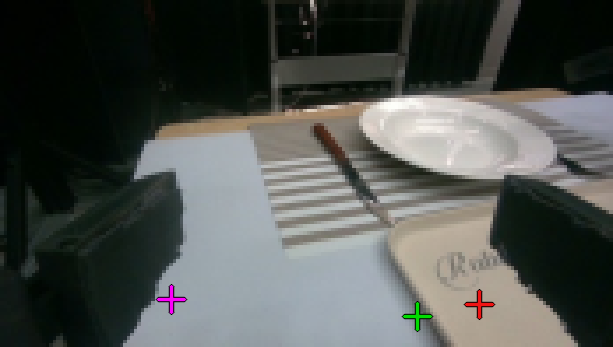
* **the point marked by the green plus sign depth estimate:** 211 mm
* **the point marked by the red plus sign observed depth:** 214 mm
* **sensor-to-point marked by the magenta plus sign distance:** 220 mm
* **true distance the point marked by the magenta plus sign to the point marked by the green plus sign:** 170 mm
